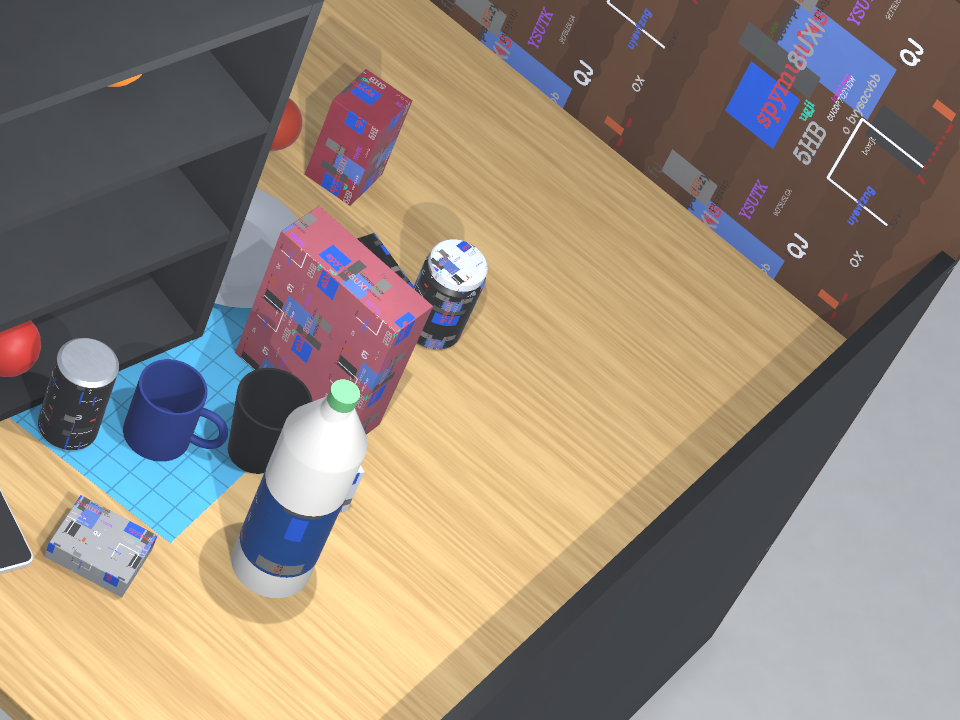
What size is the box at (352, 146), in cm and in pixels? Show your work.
True span ≈ 15.3 cm
Endpoints: (333, 194), (381, 79)
Span in pixels = sqrt((381 - 333)^2 + (194 - 79)^2) = 125 px
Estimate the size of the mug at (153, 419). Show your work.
True span ≈ 10.2 cm
Endpoints: (124, 435), (207, 393)
Span in pixels = sqrt((207 - 124)^2 + (435 - 393)^2) = 93 px
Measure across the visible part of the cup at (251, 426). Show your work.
True span ≈ 11.2 cm
Endpoints: (231, 457), (288, 373)
Span in pixels = sqrt((288 - 231)^2 + (457 - 373)^2) = 102 px
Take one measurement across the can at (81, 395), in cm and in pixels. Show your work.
True span ≈ 6.5 cm
Endpoints: (48, 384), (107, 404)
Span in pixels = sqrt((107 - 48)^2 + (404 - 384)^2) = 62 px
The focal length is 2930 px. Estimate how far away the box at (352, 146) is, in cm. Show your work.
Distance from the camera = focal length * true span / span in pixels = 2930 * 15.3 / 125 = 358.6 cm
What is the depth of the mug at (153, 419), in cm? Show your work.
Distance from the camera = focal length * true span / span in pixels = 2930 * 10.2 / 93 = 321.4 cm
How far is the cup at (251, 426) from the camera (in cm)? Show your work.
Distance from the camera = focal length * true span / span in pixels = 2930 * 11.2 / 102 = 321.7 cm
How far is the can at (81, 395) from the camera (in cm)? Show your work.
Distance from the camera = focal length * true span / span in pixels = 2930 * 6.5 / 62 = 307.2 cm
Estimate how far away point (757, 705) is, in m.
4.038
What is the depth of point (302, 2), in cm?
290.0
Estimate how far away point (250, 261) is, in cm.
340.1
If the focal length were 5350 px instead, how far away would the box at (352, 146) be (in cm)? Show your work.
Distance from the camera = focal length * true span / span in pixels = 5350 * 15.3 / 125 = 654.8 cm
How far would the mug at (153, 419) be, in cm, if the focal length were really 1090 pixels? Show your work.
Distance from the camera = focal length * true span / span in pixels = 1090 * 10.2 / 93 = 119.5 cm
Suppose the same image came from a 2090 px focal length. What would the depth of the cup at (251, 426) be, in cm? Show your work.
Distance from the camera = focal length * true span / span in pixels = 2090 * 11.2 / 102 = 229.5 cm
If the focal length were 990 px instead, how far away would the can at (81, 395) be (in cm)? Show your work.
Distance from the camera = focal length * true span / span in pixels = 990 * 6.5 / 62 = 103.8 cm
